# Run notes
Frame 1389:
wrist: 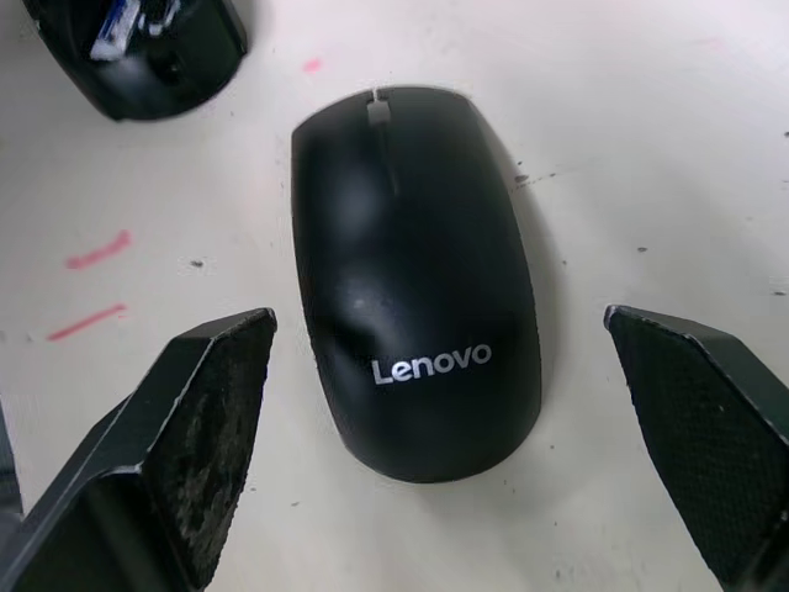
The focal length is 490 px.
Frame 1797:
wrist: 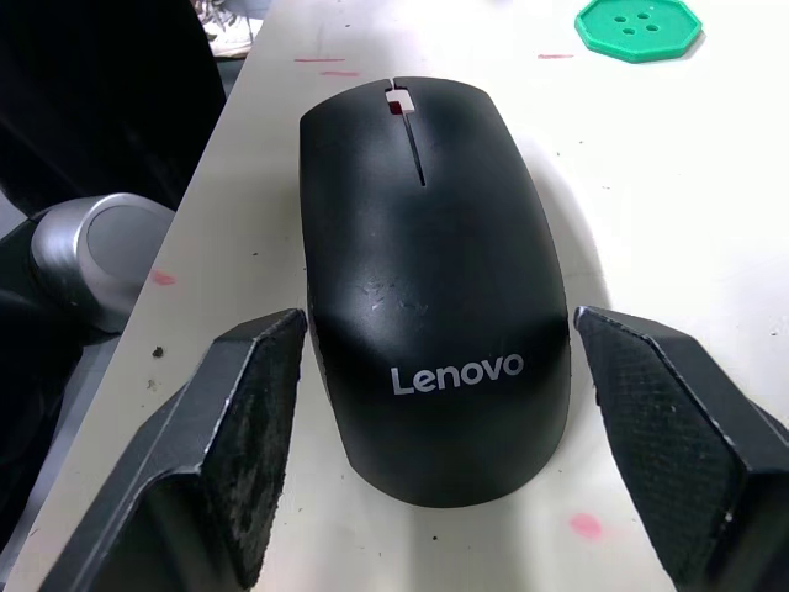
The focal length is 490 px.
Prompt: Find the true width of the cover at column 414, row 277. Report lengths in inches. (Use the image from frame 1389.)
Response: 2.3 inches

